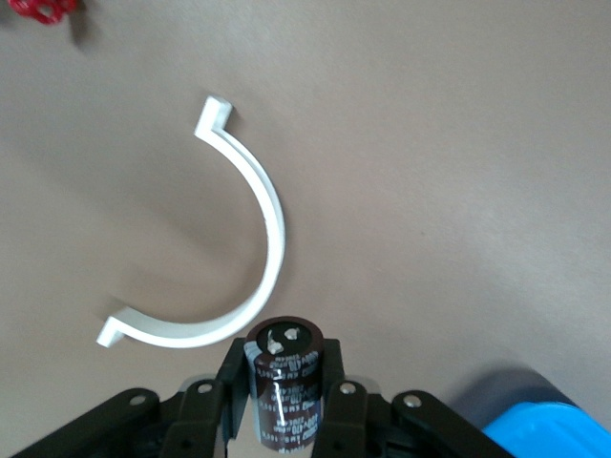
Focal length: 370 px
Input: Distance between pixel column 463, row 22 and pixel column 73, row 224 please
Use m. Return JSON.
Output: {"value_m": 0.303}
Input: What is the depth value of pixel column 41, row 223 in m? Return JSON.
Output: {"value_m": 0.280}
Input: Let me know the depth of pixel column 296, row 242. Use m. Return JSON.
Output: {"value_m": 0.266}
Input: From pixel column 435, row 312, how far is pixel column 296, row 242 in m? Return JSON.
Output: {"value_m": 0.114}
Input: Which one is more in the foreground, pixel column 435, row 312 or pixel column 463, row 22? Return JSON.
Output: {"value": "pixel column 463, row 22"}
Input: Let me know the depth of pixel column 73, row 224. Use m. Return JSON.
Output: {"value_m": 0.278}
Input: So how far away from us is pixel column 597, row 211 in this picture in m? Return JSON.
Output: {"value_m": 0.243}
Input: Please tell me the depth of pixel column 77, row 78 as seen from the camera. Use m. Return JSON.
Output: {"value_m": 0.250}
